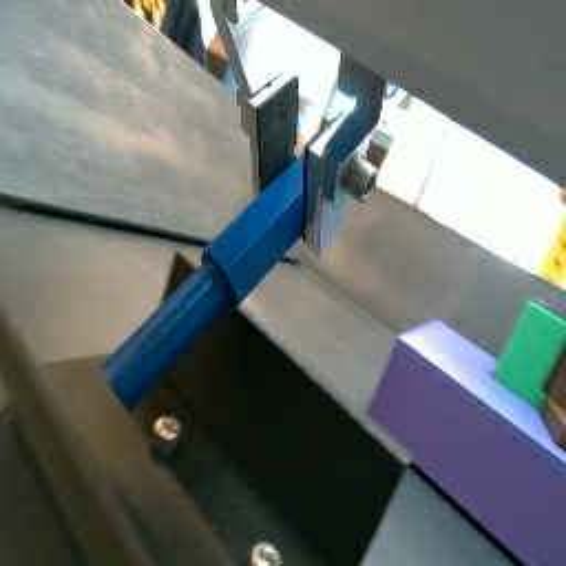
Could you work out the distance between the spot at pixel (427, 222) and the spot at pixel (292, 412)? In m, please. roughly 0.460 m
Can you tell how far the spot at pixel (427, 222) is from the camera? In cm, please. Roughly 51.9 cm.
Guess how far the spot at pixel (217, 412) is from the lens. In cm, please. Close to 14.8 cm.
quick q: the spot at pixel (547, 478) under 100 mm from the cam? no
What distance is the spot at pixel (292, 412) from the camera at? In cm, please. I'd estimate 13.0 cm.
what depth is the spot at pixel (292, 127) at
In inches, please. Looks like 5.7 in.
